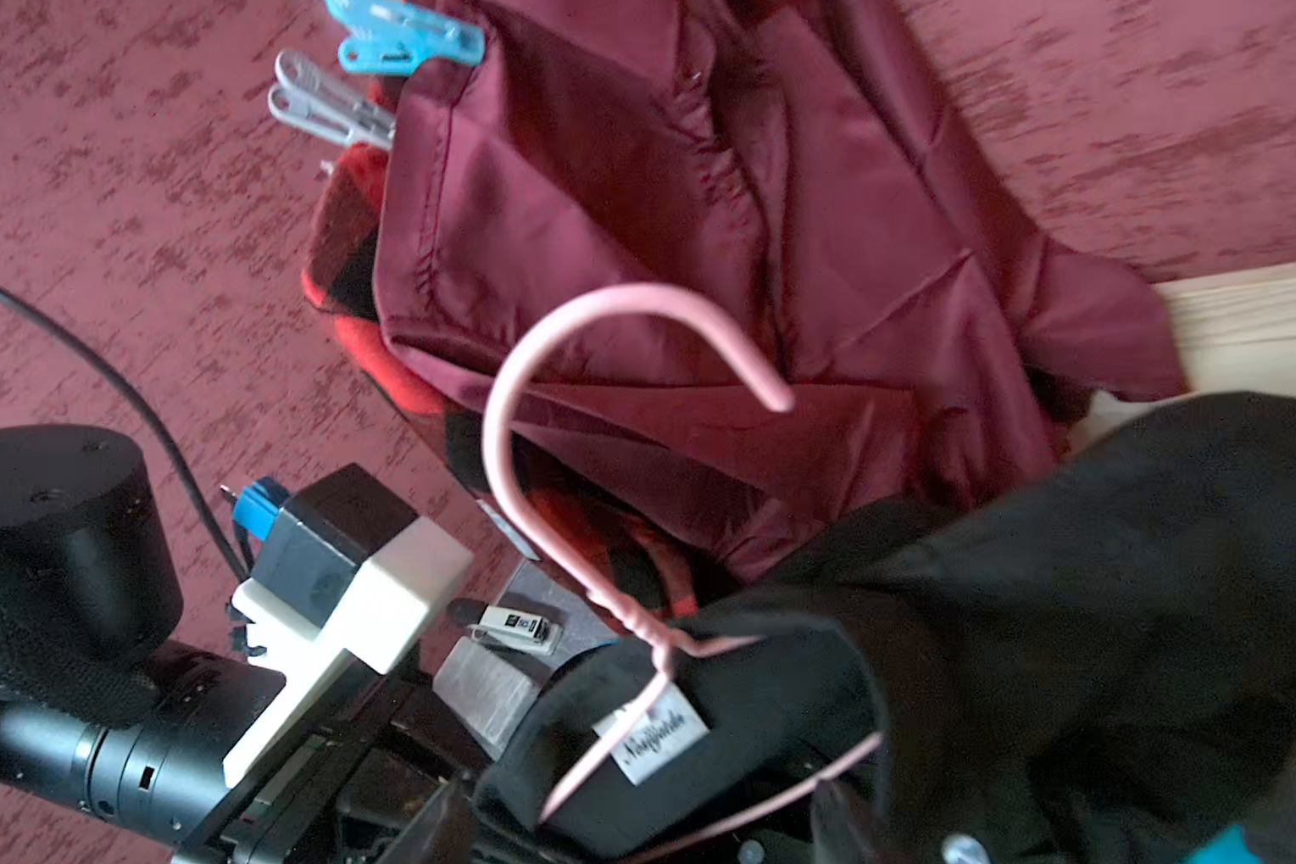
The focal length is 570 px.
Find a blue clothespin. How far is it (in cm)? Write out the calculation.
Location: (399, 33)
Edge pixels: (350, 34), (484, 41)
Size in the image = √((484 − 350)² + (41 − 34)²) = 134 px
Real size ≈ 5.2 cm
Depth = focal length × real size ÷ size in the image = 570 × 5.2 ÷ 134 = 22.1 cm
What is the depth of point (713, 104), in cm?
32.8
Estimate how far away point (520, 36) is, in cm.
24.5
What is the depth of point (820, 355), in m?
0.401
